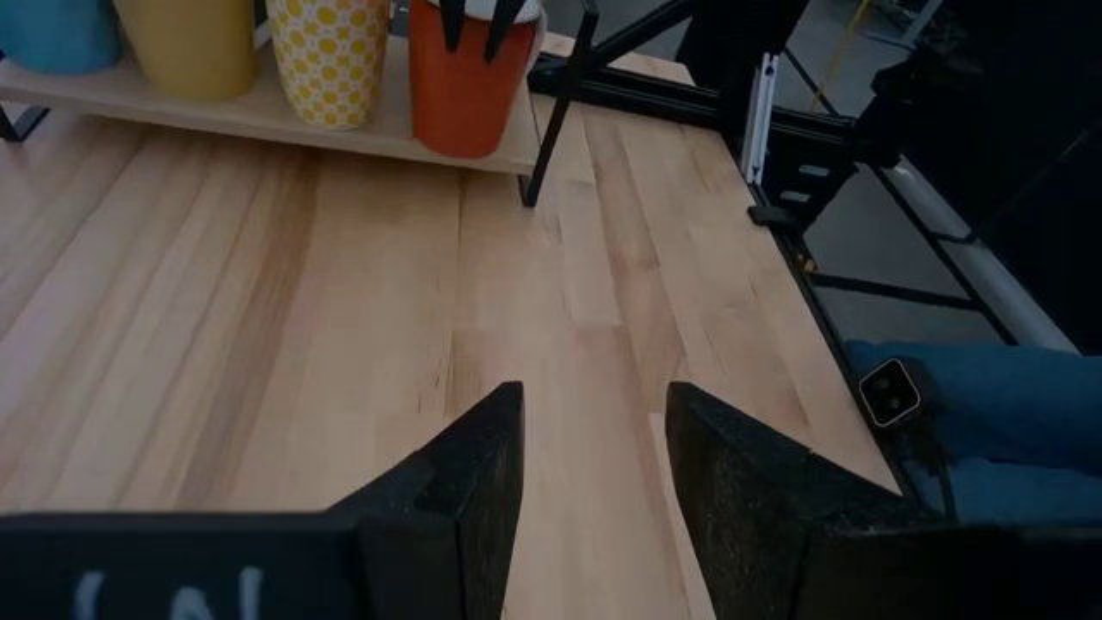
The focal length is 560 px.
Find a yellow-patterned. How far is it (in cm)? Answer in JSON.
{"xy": [328, 31], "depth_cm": 38.3}
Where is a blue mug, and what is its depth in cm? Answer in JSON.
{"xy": [59, 33], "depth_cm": 38.9}
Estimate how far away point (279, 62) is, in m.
0.415
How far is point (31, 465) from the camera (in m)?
0.278
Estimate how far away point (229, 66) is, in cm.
42.6
